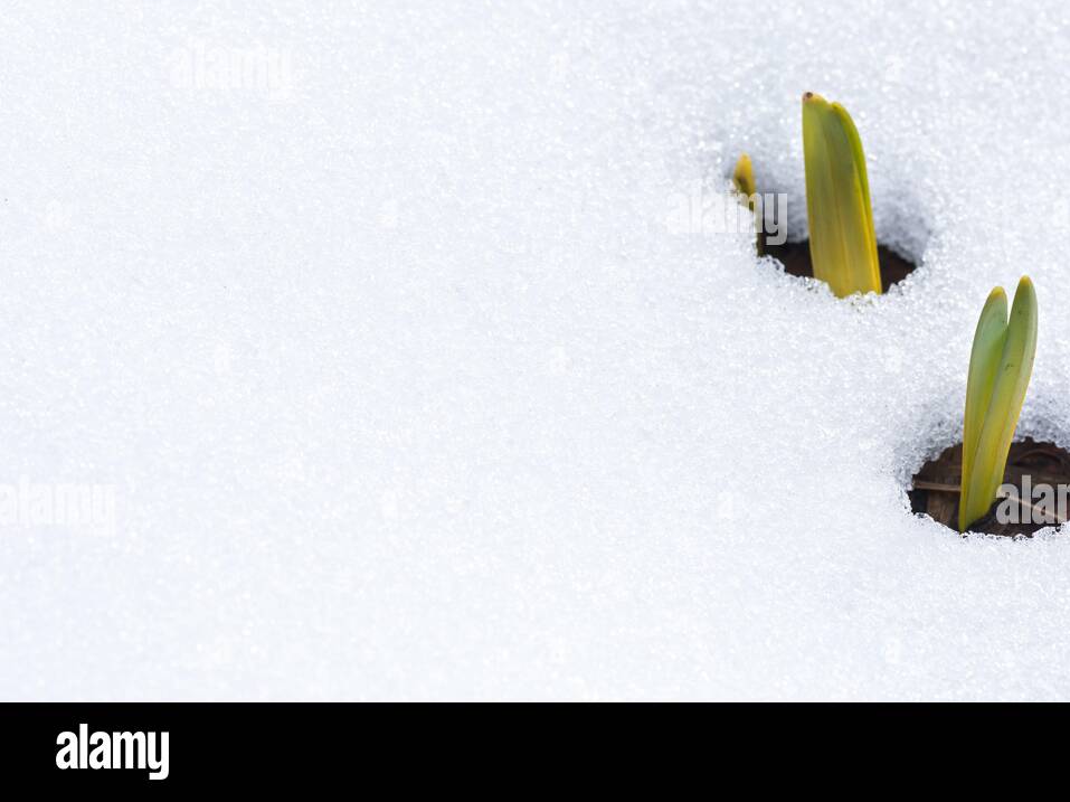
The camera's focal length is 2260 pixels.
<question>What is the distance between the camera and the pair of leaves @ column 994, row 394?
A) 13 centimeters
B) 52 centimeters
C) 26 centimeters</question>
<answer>B</answer>
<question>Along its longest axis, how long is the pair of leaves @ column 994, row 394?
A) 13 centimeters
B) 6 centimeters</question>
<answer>B</answer>
